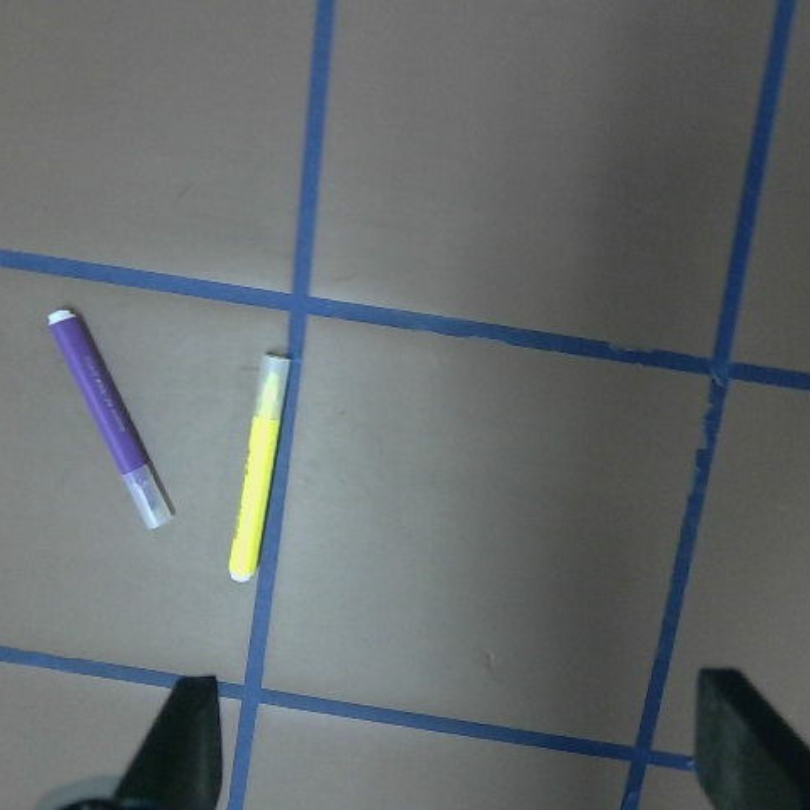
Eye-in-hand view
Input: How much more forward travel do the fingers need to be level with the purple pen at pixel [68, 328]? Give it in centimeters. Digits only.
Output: 28.4
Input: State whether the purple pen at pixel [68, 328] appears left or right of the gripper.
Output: left
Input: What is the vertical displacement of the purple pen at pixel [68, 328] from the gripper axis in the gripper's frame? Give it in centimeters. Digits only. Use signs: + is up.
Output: 7.0
